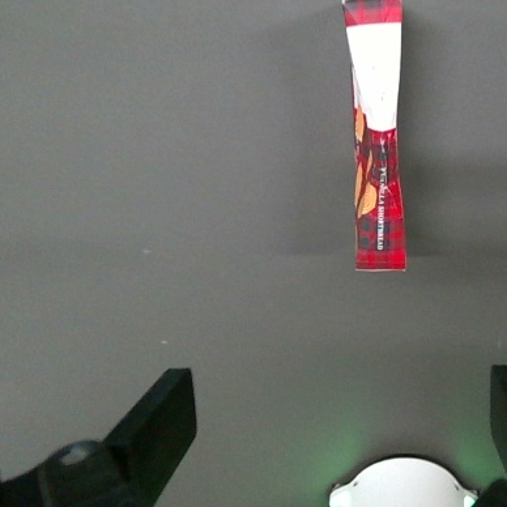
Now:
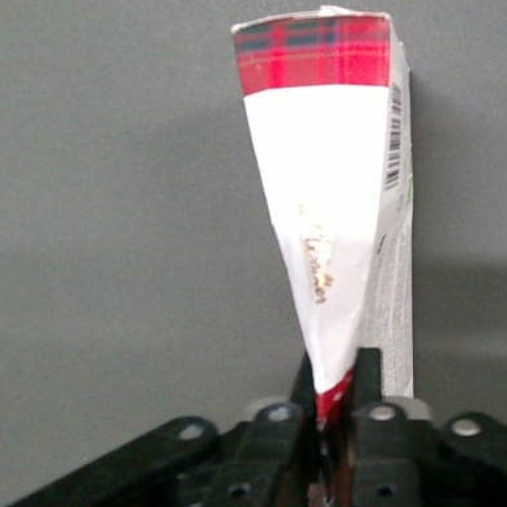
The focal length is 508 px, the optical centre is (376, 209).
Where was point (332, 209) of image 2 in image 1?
[367, 71]
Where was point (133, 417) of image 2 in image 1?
[257, 183]
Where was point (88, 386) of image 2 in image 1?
[233, 168]
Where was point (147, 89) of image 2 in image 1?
[257, 11]
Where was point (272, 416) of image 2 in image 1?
on the gripper
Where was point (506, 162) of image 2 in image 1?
[442, 48]
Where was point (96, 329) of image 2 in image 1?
[236, 139]
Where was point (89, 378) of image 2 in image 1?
[233, 164]
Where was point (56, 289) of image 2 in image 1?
[214, 118]
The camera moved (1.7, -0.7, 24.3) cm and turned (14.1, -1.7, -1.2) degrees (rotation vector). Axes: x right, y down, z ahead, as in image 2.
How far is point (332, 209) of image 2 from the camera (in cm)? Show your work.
Match in image 1: (367, 71)
Lens distortion: small
Corrected for the turn = (367, 71) rotated by (-14.1, 1.7, 1.2) degrees = (384, 199)
Disparity in x = 384 - 332 = 52 px
Pixels from centre = 384 - 376 = 8 px
Depth = (focal length * move right - pixels from centre * move ahead) / disparity = (508 * 1.7 - 8 * 24.3) / 52 = (863.6 - 194.4) / 52 = 669.2 / 52 = 12.9 cm
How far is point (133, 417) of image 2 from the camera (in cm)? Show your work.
Match in image 1: (257, 183)
Lens distortion: small
Corrected for the turn = (257, 183) rotated by (-14.1, 1.7, 1.2) degrees = (270, 307)
Disparity in x = 270 - 133 = 137 px
Pixels from centre = 270 - 376 = -106 px
Depth = (focal length * move right - pixels from centre * move ahead) / disparity = (508 * 1.7 - (-106) * 24.3) / 137 = (863.6 - (-2575.8)) / 137 = 3439.4 / 137 = 25.1 cm
